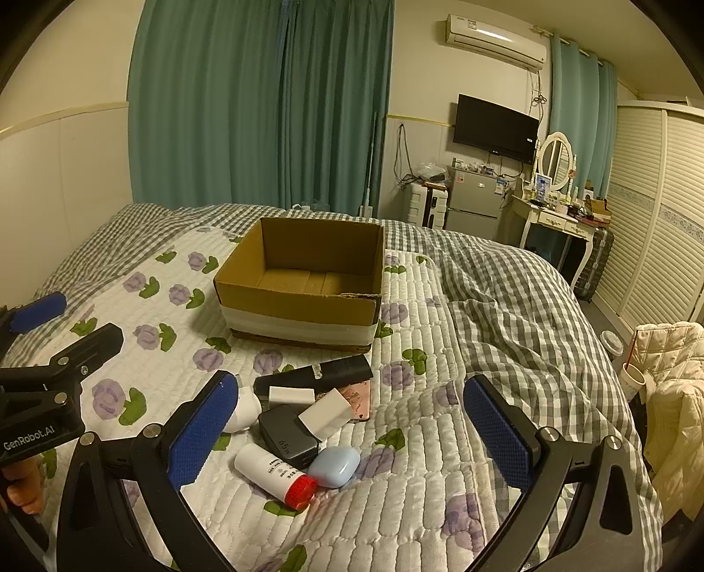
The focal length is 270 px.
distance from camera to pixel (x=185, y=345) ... 13 in
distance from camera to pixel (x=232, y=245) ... 22 in
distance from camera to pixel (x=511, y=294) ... 14 in
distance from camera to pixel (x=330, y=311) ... 13 in
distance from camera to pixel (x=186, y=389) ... 11 in
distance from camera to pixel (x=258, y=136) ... 67 in
